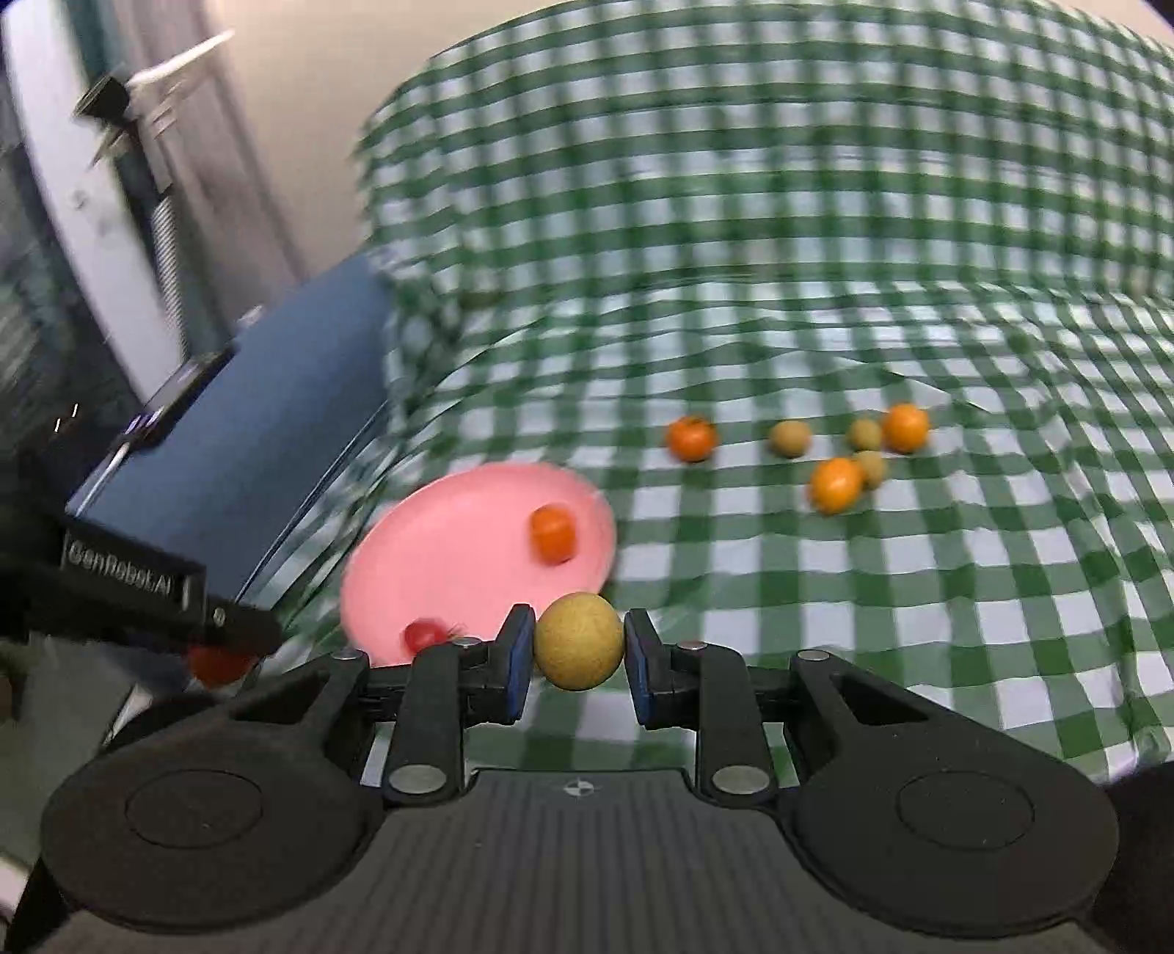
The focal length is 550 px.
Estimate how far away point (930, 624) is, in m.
0.268
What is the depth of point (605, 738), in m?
0.278
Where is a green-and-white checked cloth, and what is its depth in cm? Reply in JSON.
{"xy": [633, 213], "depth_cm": 60.2}
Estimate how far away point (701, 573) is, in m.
0.346
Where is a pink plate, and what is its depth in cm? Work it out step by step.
Pixel: (450, 555)
Edges: (341, 614), (603, 497)
Span in the image = √((603 - 341)² + (614 - 497)²) = 287 px
Actual span ≈ 20.3 cm
Distance = focal length × actual span / span in the image = 550 × 20.3 / 287 = 38.9 cm
